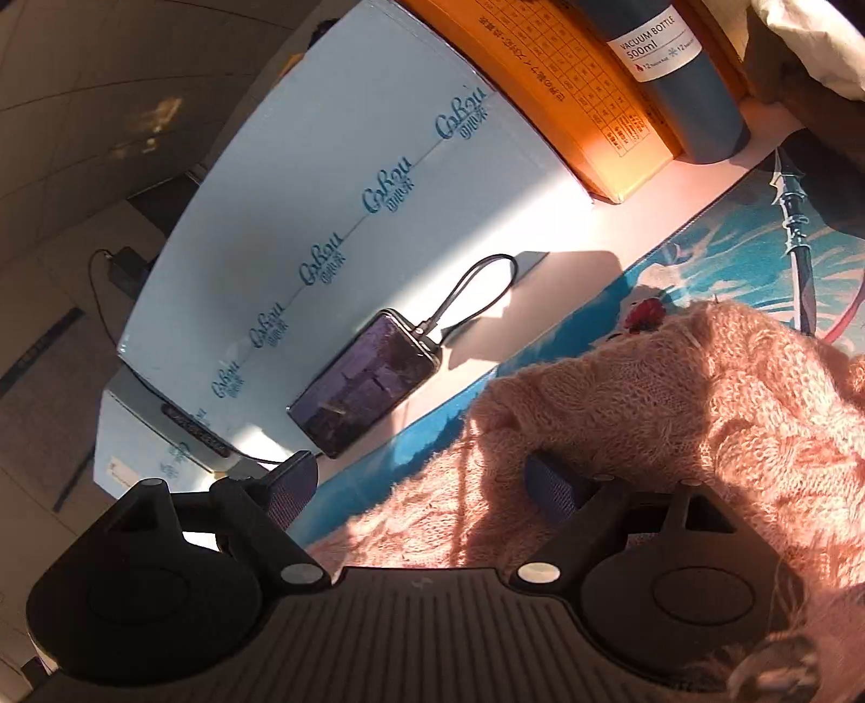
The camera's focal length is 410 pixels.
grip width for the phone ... 0.070 m
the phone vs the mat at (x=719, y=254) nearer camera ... the mat
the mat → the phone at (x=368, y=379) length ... 0.308 m
